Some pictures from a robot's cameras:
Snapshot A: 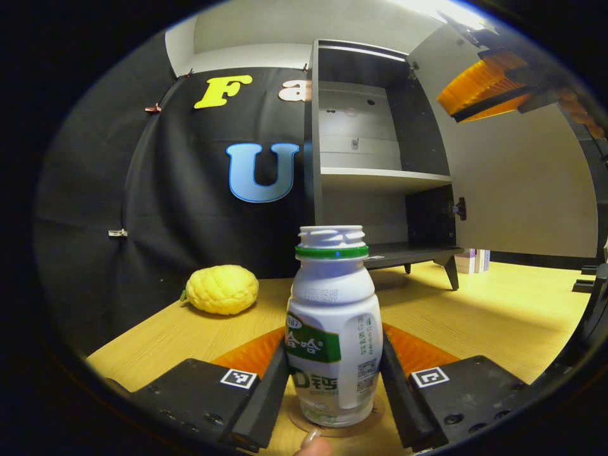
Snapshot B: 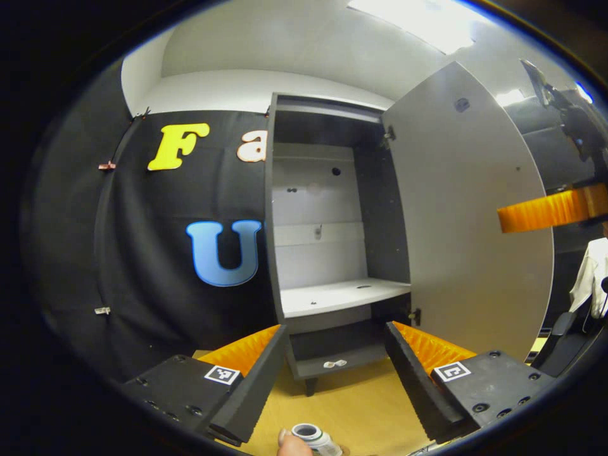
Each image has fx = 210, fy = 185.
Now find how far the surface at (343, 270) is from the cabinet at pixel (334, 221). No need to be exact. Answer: approximately 8 inches
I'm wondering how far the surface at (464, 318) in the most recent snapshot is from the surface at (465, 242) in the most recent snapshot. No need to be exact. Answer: approximately 8 inches
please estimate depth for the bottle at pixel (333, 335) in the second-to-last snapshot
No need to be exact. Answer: approximately 3 inches
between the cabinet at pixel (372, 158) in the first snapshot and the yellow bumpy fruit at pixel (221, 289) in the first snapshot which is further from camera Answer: the cabinet
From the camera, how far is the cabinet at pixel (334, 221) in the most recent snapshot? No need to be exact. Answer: approximately 29 inches
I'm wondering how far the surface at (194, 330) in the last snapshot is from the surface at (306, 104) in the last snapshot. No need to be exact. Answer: approximately 43 inches
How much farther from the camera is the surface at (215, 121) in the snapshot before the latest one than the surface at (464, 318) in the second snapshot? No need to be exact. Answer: 20 inches
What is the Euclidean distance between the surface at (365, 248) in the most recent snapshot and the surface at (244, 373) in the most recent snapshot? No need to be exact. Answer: approximately 29 inches
